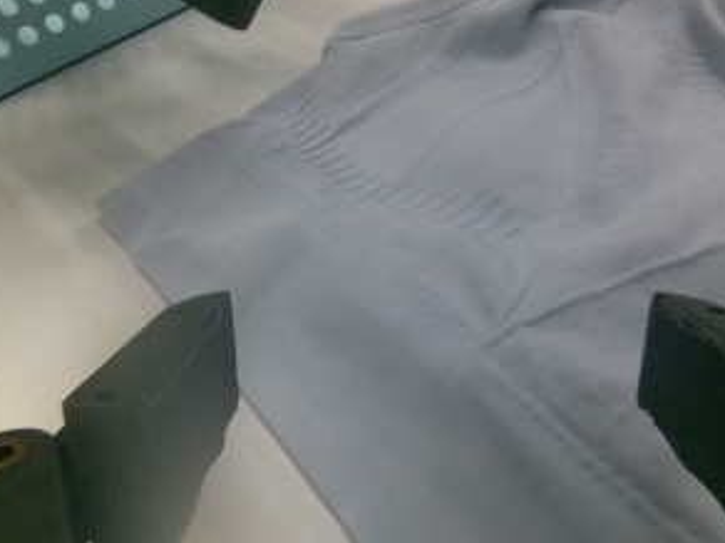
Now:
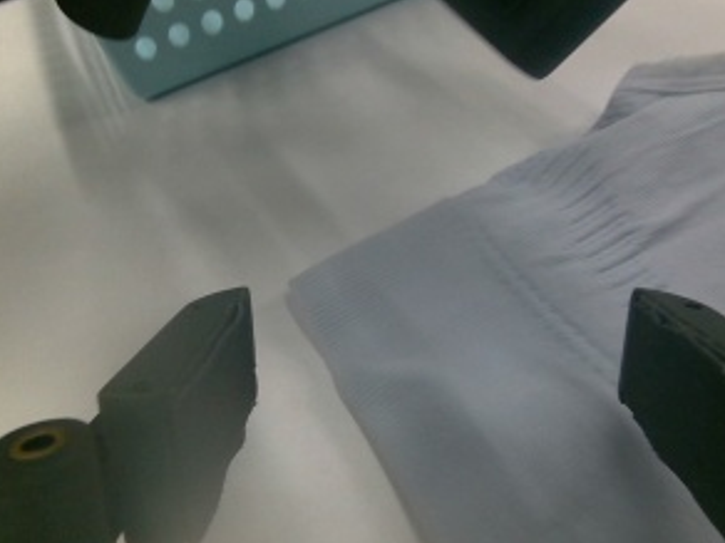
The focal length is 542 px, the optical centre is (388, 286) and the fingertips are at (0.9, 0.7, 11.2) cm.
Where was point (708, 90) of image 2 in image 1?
[381, 31]
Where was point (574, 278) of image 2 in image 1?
[287, 159]
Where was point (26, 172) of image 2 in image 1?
out of view
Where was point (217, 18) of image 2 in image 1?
[31, 32]
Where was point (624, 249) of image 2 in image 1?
[324, 136]
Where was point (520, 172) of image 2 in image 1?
[265, 104]
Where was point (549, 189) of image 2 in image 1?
[280, 110]
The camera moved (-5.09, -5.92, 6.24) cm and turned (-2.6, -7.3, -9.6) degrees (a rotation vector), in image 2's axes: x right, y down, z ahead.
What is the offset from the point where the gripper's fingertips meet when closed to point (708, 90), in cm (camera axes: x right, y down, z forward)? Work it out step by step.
In image 1: (381, 31)
Lens distortion: small
With the camera's turn undone = (381, 31) rotated by (2.6, 7.3, 9.6) degrees = (497, 6)
Parallax in x = 497 − 708 = -211 px
Pixels from centre = 497 − 388 = 109 px
Depth = (focal length × move right − pixels from centre × move ahead) / parallax = (542 × (-5.09) − 109 × 6.24) / (-211) = (-2758.78 − 680.16) / (-211) = -3438.94 / (-211) = 16.3 cm
Right of the camera = (x − centre x) × depth / focal length = (708 − 388) × 16.3 / 542 = 9.6 cm
Down from the camera = (y − centre y) × depth / focal length = (90 − 286) × 16.3 / 542 = -5.9 cm
From the fingertips = (right, down, depth) − fingertips = (9.6, -5.9, 16.3) − (0.9, 0.7, 11.2) = (8.7, -6.6, 5.1) cm
Is that point where the fingertips would close? no
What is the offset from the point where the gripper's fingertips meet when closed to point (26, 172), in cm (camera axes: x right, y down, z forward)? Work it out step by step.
In image 1: out of view, so can't triangulate
Estimated depth ≈ 22.7 cm
Right of the camera ≈ -15.4 cm
Down from the camera ≈ -4.9 cm
From the fingertips = (right, down, depth) − fingertips = (-15.4, -4.9, 22.7) − (0.9, 0.7, 11.2) = (-16.3, -5.6, 11.5) cm
Is that point where the fingertips would close? no
